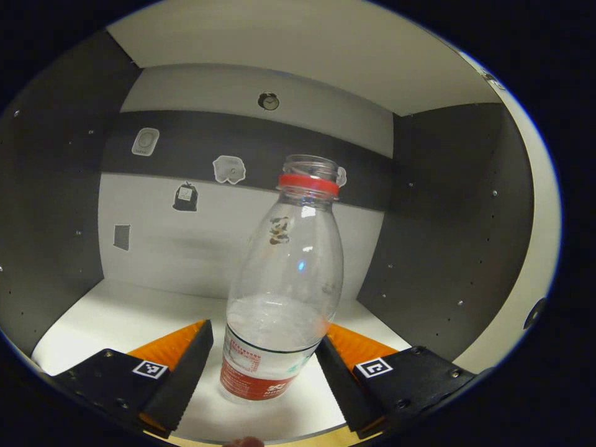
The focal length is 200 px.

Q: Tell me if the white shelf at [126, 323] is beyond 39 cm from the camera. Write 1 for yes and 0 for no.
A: 0
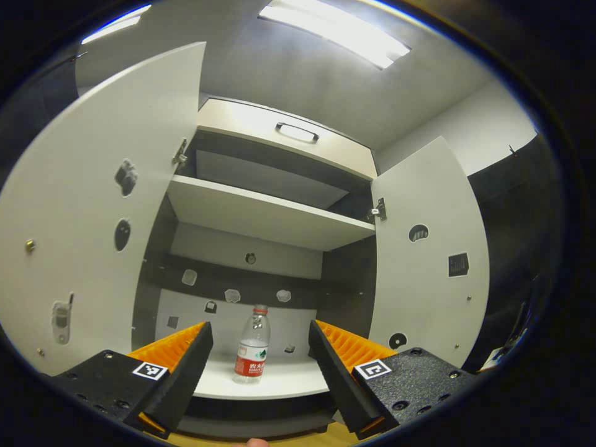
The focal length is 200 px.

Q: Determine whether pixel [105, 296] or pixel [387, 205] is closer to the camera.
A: Pixel [105, 296]
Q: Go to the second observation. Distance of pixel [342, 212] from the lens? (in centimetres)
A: 64.1 cm
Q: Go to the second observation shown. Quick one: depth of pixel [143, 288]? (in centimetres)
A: 28.0 cm
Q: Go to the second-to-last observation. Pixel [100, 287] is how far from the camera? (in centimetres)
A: 21.7 cm
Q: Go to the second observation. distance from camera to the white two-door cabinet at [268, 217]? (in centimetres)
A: 46.0 cm
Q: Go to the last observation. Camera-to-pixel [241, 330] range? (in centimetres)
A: 52.4 cm
